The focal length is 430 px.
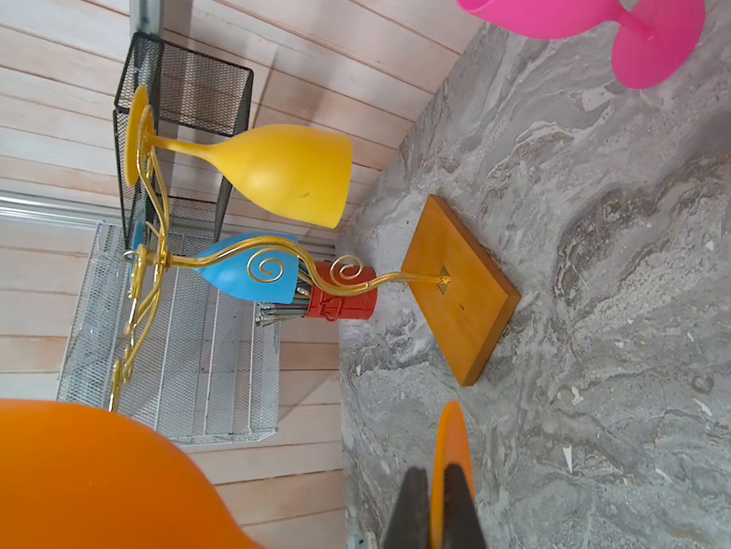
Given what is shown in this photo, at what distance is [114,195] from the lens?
86.9 centimetres

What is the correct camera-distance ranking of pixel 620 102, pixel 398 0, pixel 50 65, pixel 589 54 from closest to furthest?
pixel 620 102 < pixel 589 54 < pixel 398 0 < pixel 50 65

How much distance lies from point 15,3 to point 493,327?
2.158 ft

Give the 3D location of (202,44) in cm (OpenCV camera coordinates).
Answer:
(-21.3, -29.2, 59.6)

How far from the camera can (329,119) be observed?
0.708 m

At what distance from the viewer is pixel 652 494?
27.6 cm

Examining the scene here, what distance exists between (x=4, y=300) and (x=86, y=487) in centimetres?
87.9

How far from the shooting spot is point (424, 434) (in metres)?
0.565

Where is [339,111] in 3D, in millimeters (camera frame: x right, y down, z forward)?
(-38, -251, 693)

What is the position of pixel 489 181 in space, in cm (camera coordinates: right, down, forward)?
(14.7, -10.3, 47.7)

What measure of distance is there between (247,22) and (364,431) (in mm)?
604

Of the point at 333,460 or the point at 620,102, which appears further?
the point at 333,460

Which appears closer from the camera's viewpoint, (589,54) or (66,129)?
(589,54)

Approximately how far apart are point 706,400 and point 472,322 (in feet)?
0.764

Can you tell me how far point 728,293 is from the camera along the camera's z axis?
9.32 inches

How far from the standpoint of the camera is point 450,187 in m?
0.558

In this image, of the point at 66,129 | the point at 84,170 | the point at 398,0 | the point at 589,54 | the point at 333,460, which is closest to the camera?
the point at 589,54

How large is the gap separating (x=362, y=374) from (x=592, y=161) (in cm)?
54.4

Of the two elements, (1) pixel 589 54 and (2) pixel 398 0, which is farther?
(2) pixel 398 0

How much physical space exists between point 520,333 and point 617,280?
119mm

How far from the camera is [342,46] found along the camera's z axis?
58.9cm

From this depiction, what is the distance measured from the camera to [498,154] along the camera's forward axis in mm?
468

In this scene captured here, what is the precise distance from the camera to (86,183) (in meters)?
0.839
